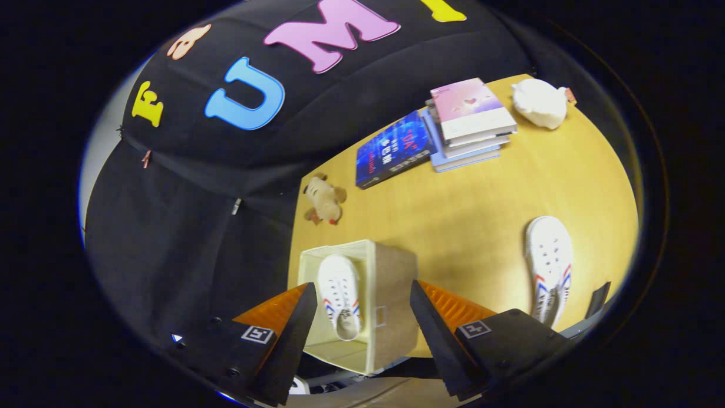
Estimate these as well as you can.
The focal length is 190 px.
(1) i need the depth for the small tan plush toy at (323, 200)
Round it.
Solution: Roughly 63 cm.
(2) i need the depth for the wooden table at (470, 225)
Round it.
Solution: Roughly 35 cm.
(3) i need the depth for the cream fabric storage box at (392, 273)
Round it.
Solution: Roughly 29 cm.
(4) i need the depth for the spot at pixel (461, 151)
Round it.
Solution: Roughly 38 cm.
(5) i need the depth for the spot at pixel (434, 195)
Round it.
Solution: Roughly 44 cm.
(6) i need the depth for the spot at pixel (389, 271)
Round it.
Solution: Roughly 29 cm.
